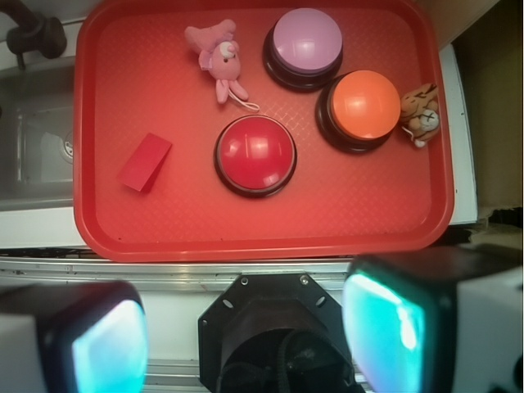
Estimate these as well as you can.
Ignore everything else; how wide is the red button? That'd be about 8.4 centimeters.
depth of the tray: I'd estimate 29.4 centimeters.
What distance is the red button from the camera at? Estimated at 27.0 centimeters.
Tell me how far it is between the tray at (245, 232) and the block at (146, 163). Estimated: 12.8 centimeters.
